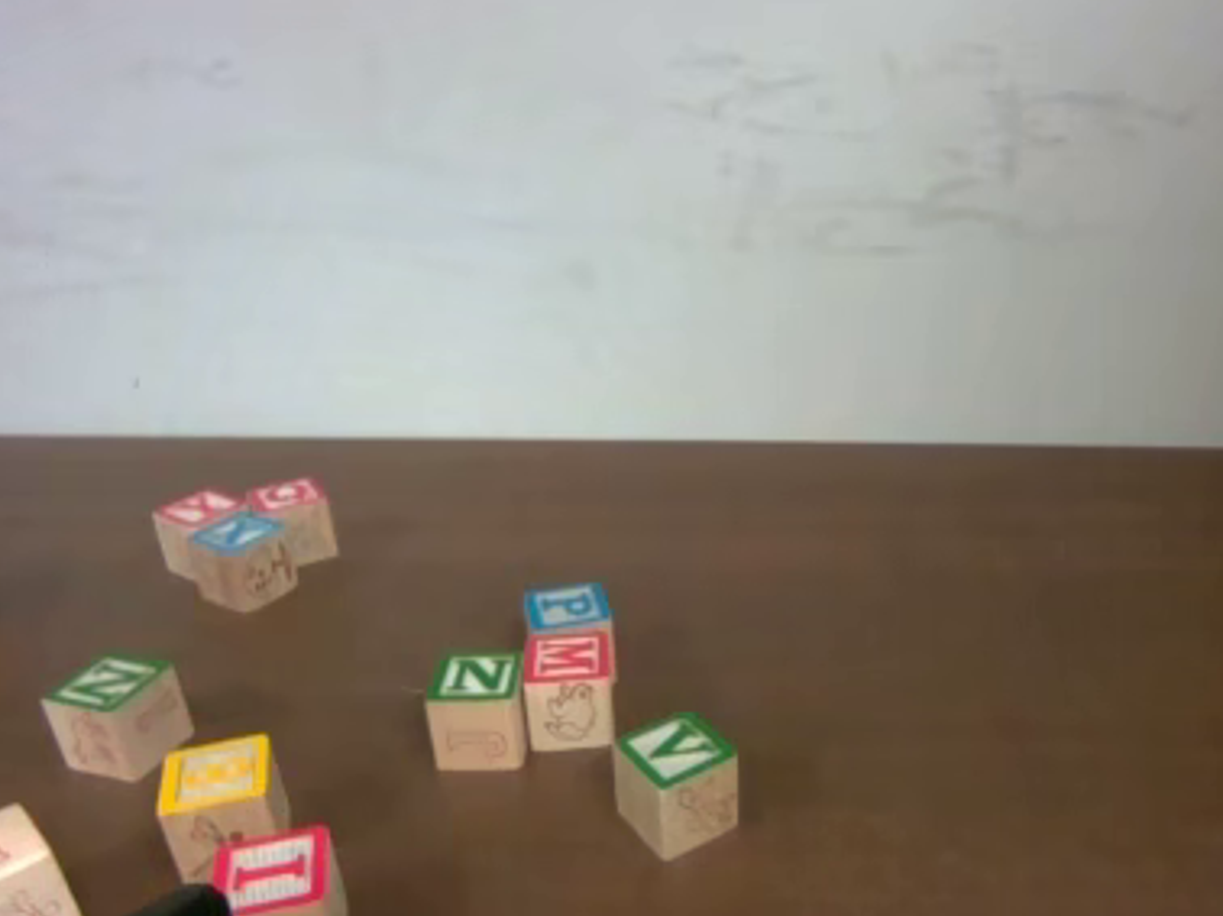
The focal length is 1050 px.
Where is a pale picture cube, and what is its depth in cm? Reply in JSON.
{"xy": [111, 710], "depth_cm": 35.2}
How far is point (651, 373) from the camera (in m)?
0.608
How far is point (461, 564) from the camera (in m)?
0.500
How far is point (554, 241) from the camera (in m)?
0.570
